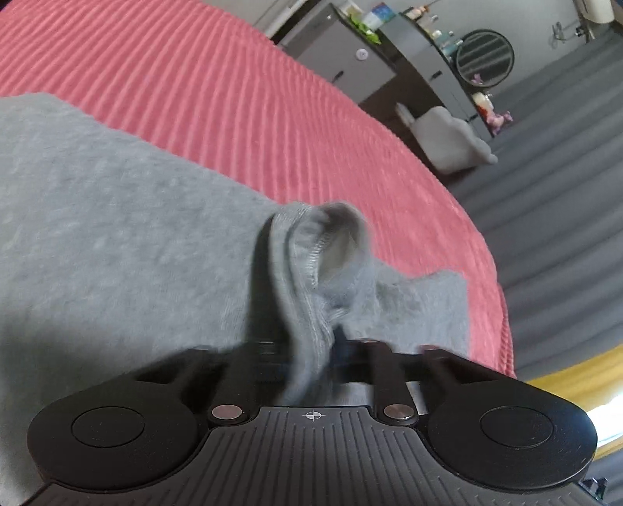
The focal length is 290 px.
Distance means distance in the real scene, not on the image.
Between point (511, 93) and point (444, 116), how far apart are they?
87.5 centimetres

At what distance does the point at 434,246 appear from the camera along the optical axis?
1.459 ft

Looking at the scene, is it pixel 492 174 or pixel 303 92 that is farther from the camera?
pixel 492 174

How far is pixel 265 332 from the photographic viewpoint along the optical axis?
0.137m

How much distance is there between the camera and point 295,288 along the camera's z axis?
0.450 feet

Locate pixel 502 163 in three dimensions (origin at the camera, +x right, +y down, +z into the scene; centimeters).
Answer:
(110.9, -55.2, 139.0)

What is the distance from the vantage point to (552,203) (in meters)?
1.116

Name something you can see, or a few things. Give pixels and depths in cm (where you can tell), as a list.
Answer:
- dark cabinet [351, 58]: 107.7 cm
- round mirror [485, 58]
- pink ribbed blanket [234, 97]: 24.0 cm

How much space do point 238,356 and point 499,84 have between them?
2.210 meters

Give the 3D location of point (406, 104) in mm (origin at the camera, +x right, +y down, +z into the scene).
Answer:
(502, -829, 1371)

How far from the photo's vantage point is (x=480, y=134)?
4.729 feet

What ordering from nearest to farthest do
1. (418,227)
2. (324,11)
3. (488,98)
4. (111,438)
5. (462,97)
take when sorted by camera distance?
1. (111,438)
2. (418,227)
3. (324,11)
4. (462,97)
5. (488,98)

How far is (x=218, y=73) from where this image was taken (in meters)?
0.238

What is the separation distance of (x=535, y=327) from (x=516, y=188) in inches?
29.78

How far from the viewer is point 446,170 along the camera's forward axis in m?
1.382

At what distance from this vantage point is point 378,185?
375 mm

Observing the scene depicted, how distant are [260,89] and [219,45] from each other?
0.085 m

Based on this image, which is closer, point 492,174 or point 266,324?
point 266,324
